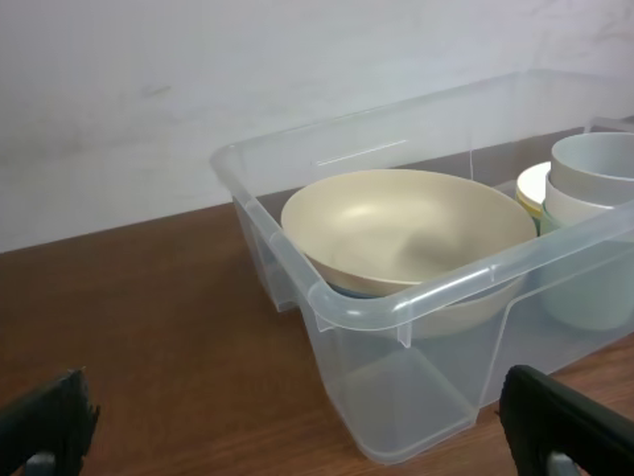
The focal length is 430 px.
Left or right: where is the beige bowl near (388, 226) relative to the jaws?
Options: right | left
Answer:
right
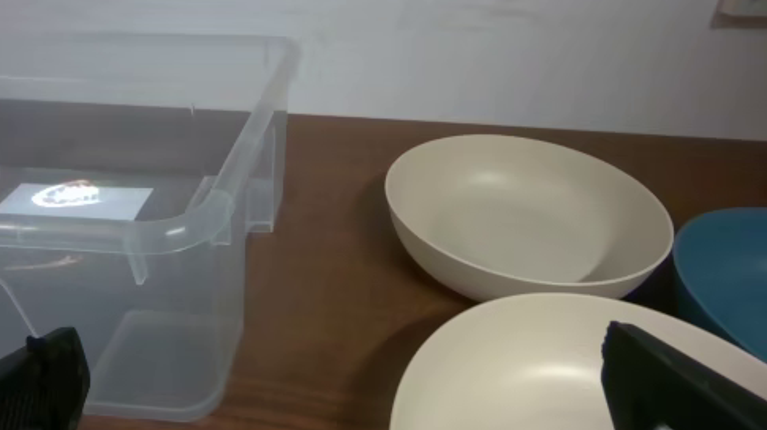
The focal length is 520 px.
Left or right: where is the blue bowl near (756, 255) relative to the jaws?
Options: left | right
Answer:
right
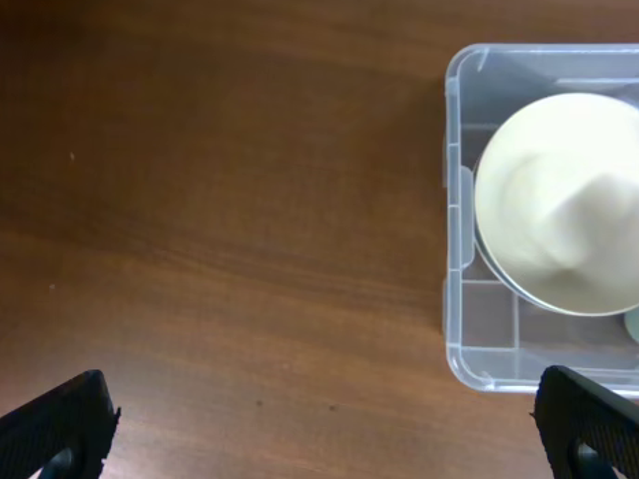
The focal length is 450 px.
Left or right: where is the beige bowl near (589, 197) relative to the jaws?
Options: left | right
Answer:
right
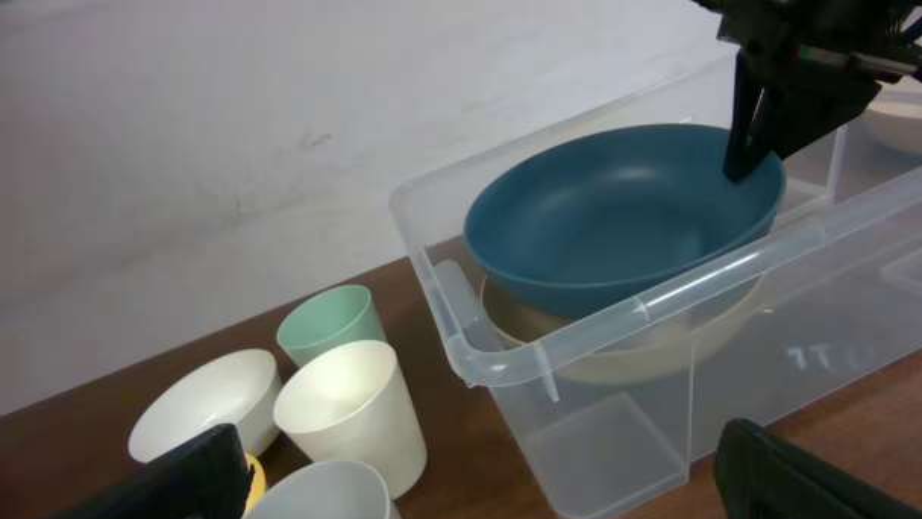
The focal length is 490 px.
Left or right: where is the container near (854, 270) relative to the jaws?
Options: left | right
Answer:
right
